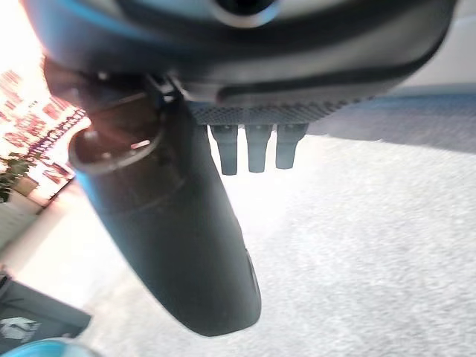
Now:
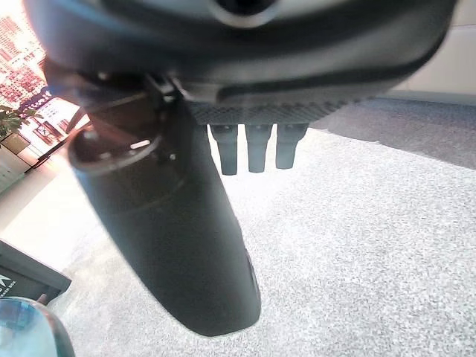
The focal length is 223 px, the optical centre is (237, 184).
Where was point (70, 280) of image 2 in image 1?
[91, 316]
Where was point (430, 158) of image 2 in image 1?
[435, 149]
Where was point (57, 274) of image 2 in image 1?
[77, 311]
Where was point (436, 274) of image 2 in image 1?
[462, 265]
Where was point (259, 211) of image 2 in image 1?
[272, 223]
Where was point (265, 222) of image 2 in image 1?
[280, 234]
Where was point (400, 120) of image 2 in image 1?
[398, 117]
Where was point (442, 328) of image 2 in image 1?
out of view
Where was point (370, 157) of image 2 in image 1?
[375, 156]
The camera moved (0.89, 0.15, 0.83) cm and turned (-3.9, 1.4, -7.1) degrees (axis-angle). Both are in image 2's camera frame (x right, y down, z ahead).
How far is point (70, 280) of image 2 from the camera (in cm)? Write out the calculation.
Same point in image 1: (91, 316)
Lens distortion: small
Corrected for the turn = (91, 316) rotated by (3.9, -1.4, 7.1) degrees = (74, 280)
Disparity in x = 74 - 70 = 4 px, too small to triangulate
Estimated depth ~ 82.9 cm
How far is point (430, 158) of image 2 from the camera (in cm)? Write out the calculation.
Same point in image 1: (435, 149)
Lens distortion: small
Corrected for the turn = (435, 149) rotated by (3.9, -1.4, 7.1) degrees = (431, 158)
Disparity in x = 431 - 430 = 1 px, too small to triangulate
Estimated depth ~ 48.8 cm
